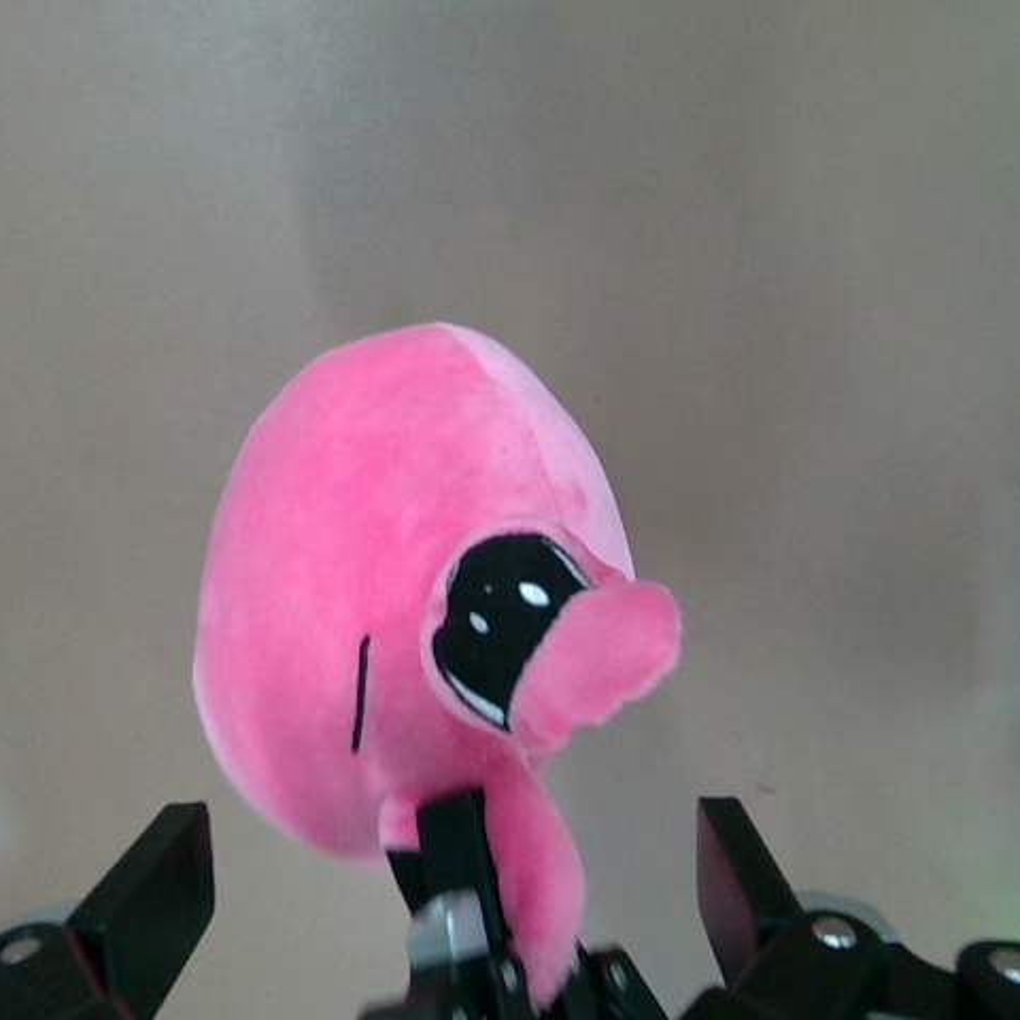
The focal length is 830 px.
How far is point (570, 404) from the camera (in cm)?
55.1
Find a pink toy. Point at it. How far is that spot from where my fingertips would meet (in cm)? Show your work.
Where the fingertips would meet: pixel (454, 812), depth ≈ 16.4 cm
Pink toy: pixel (426, 606), depth ≈ 16.0 cm
Ahead = object depth - fingertip depth = 16.0 - 16.4 = -0.4 cm
Right of the fingertips ≈ -0.5 cm
Down from the fingertips ≈ -4.2 cm
Distance = √(ahead² + right² + down²) = √((-0.4)² + (-0.5)² + (-4.2)²) = 4.2 cm
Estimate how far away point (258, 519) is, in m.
0.195
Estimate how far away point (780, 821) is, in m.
0.673
